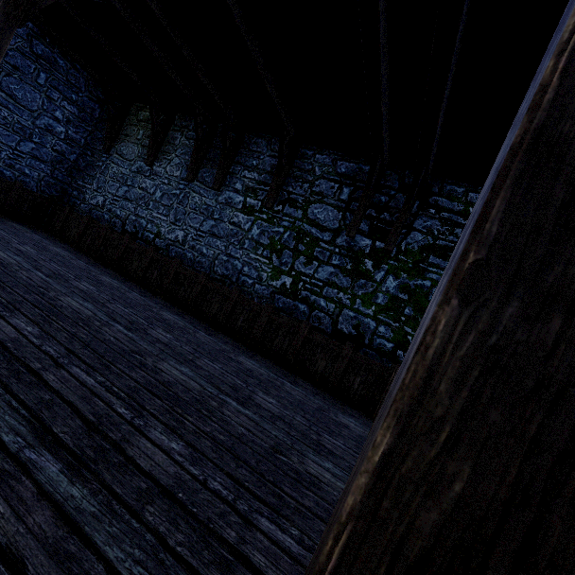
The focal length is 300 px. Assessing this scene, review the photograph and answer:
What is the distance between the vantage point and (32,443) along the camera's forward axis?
168 centimetres

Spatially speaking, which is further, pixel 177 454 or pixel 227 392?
pixel 227 392

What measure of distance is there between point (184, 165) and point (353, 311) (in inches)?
252

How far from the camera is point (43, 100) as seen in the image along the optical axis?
884cm

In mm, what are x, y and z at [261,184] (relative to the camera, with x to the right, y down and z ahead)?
(-667, -2657, 7873)

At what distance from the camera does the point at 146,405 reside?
257cm

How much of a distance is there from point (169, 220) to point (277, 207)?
10.7 ft

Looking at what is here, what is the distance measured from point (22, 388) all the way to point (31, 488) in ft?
3.06

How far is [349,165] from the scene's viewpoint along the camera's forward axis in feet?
23.6

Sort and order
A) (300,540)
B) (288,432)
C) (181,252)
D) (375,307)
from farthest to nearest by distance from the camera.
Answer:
(181,252), (375,307), (288,432), (300,540)

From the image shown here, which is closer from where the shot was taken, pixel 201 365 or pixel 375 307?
pixel 201 365

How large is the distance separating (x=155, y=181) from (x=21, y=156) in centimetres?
391

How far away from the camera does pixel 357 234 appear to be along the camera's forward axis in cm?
683

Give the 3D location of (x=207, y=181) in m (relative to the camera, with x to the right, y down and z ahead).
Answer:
(-2.22, -2.96, 8.45)

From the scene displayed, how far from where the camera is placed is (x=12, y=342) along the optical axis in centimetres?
257

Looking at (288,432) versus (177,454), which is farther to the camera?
(288,432)

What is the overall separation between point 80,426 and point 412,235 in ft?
20.8

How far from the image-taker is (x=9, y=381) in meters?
2.08

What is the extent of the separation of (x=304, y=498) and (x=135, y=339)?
288 cm

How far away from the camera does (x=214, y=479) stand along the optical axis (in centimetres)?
207

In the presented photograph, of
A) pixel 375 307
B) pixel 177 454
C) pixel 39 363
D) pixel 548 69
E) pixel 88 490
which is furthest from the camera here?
pixel 375 307

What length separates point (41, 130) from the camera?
9047 millimetres

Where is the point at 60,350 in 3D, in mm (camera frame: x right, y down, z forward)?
(-2131, 591, 2821)
